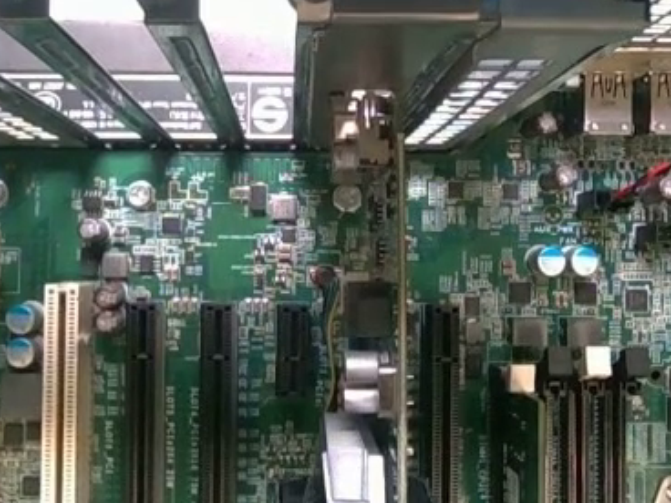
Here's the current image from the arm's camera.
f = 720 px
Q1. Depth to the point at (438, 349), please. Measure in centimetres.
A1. 20.0 cm.

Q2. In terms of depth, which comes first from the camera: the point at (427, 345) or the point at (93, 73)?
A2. The point at (93, 73).

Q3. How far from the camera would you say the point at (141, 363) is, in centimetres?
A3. 19.6 cm.

